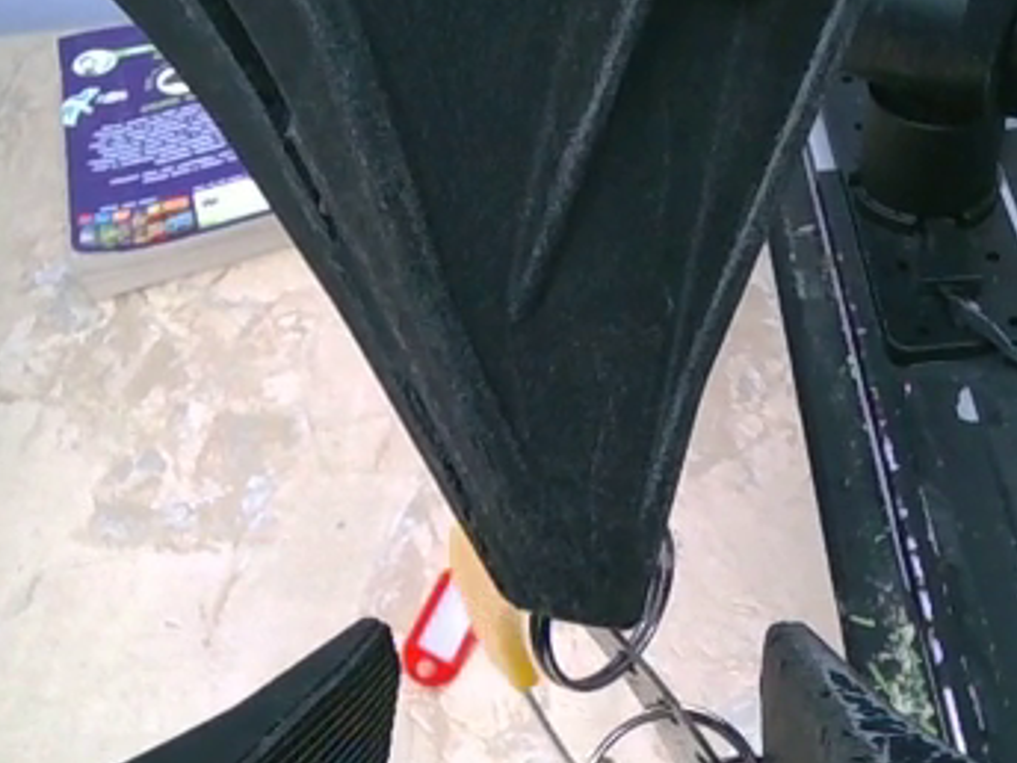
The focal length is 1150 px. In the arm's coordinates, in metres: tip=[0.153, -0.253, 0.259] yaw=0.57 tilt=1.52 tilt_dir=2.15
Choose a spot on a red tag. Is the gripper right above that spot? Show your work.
Red tag: pixel (439, 643)
Going straight down, the gripper lands at: (578, 652)
Gap right in the image ≈ -0.087 m
Gap up in the image ≈ 0.137 m
Image right, in the arm's axes = (cos(yaw), sin(yaw)) = (cos(0.57), sin(0.57)) = (0.842, 0.540)
Image up, in the arm's axes = (-sin(yaw), cos(yaw)) = (-0.540, 0.842)
Move = gap right · image right + gap up · image up = -0.087 · (0.842, 0.540) + 0.137 · (-0.540, 0.842) = (-0.147, 0.068) m
Target = tip + move = (0.153, -0.253) + (-0.147, 0.068) = (0.006, -0.185) m
Length of the move = √((-0.147)² + 0.068²) = 0.162 m
Lined up (within 0.02 m)? 0.162 ≥ 0.02, so no
